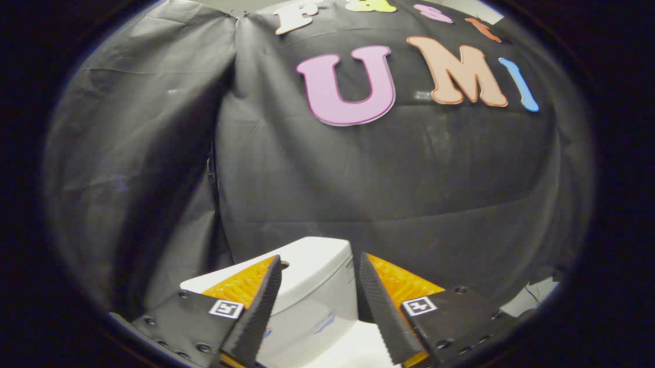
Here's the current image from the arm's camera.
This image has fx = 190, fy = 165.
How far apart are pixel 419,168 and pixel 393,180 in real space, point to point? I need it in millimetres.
85 millimeters
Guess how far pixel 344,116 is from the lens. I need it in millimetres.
487 millimeters
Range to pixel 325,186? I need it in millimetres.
522 millimeters
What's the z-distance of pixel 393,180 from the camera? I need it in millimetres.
486 millimeters
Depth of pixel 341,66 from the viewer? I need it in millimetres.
467 millimeters
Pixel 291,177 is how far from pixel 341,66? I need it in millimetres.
420 millimeters
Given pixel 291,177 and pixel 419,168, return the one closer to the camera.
pixel 419,168
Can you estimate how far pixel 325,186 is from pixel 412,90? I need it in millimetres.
402 millimeters
